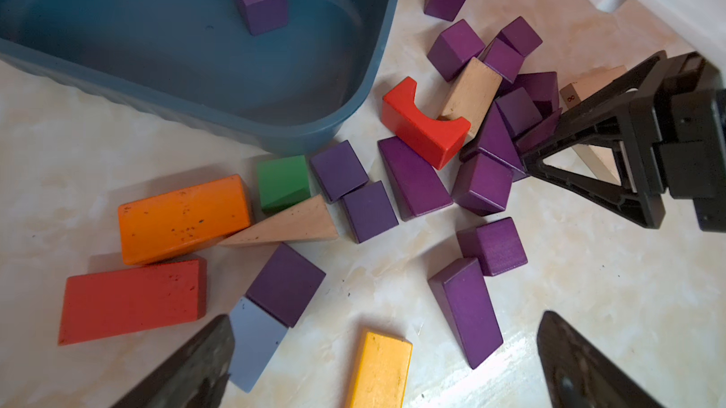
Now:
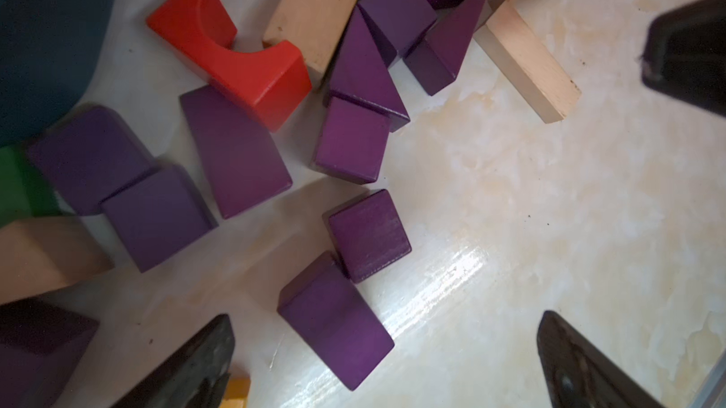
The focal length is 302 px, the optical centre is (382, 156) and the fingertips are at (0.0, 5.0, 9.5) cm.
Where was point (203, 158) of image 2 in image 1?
[391, 179]
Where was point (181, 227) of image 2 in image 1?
[383, 218]
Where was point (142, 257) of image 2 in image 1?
[362, 233]
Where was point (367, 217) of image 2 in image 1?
[499, 232]
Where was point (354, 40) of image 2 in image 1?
[492, 122]
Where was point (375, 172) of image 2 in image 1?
[504, 204]
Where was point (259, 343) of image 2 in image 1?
[412, 314]
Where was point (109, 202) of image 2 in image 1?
[347, 196]
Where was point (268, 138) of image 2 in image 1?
[434, 173]
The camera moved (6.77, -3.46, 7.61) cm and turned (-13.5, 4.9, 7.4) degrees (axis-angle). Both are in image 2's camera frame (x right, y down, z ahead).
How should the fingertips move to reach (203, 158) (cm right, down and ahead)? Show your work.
In image 1: (391, 179)
Lens distortion: small
With the camera's turn undone = (391, 179) rotated by (13.5, -4.9, -7.4) degrees = (363, 108)
Disparity in x = 363 - 203 = 160 px
Pixels from centre = 363 - 382 = -19 px
Depth = (focal length * move right - pixels from centre * move ahead) / disparity = (302 * 6.77 - (-19) * 7.61) / 160 = (2044.54 - (-144.59)) / 160 = 2189.13 / 160 = 13.7 cm
Right of the camera = (x - centre x) * depth / focal length = (203 - 382) * 13.7 / 302 = -8.1 cm
Down from the camera = (y - centre y) * depth / focal length = (158 - 156) * 13.7 / 302 = 0.1 cm
Offset = (right, down, depth) - fingertips = (-8.1, 0.1, 13.7) - (0.0, 5.0, 9.5) = (-8.1, -4.9, 4.2) cm
If I closed now, would that point be between the fingertips? no
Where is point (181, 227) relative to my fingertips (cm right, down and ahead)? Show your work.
In image 1: (383, 218)
Lens distortion: small
With the camera's turn undone = (383, 218) rotated by (13.5, -4.9, -7.4) degrees = (361, 147)
Disparity in x = 361 - 181 = 180 px
Pixels from centre = 361 - 382 = -21 px
Depth = (focal length * move right - pixels from centre * move ahead) / disparity = (302 * 6.77 - (-21) * 7.61) / 180 = (2044.54 - (-159.81)) / 180 = 2204.35 / 180 = 12.2 cm
Right of the camera: about -8.1 cm
Down from the camera: about 2.7 cm
Offset = (right, down, depth) - fingertips = (-8.1, 2.7, 12.2) - (0.0, 5.0, 9.5) = (-8.1, -2.3, 2.7) cm
If I closed now, would that point be between the fingertips? no
